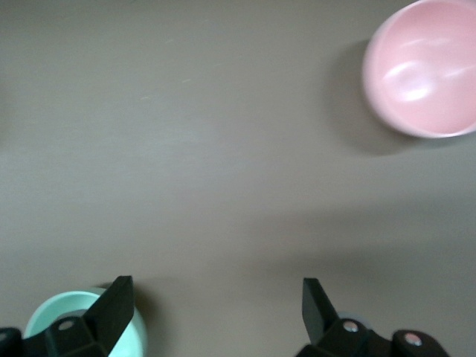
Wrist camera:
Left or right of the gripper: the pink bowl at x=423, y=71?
Should be right.

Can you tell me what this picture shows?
Two round, bowl-like objects, one pink and one mint green, sit on a plain grey surface, with black gripper fingers at the bottom edge.

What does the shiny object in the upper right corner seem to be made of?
Smooth, glossy plastic, perhaps

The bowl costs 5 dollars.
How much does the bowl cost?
The bowl costs 5 dollars.

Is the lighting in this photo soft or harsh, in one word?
Soft

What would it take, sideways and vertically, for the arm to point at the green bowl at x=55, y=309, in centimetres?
Just 20 centimeters to the left and 11 centimeters down.

